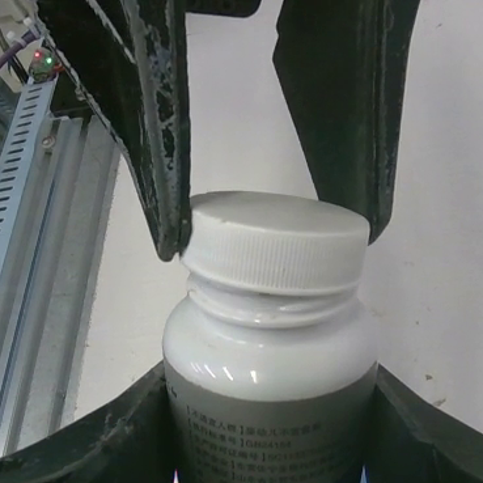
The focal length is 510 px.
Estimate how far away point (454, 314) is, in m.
0.315
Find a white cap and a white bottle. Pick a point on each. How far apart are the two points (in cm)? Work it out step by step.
White cap: pixel (255, 242), depth ≈ 9.7 cm
White bottle: pixel (270, 347), depth ≈ 10.4 cm
Offset in the image plane ≈ 2.1 cm
Depth offset = 10.4 - 9.7 = 0.7 cm
Total distance = sqrt(offset in the image plane^2 + depth offset^2) = sqrt(2.1^2 + 0.7^2) = 2.2 cm
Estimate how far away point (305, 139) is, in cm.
13.0
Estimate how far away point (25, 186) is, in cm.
44.5
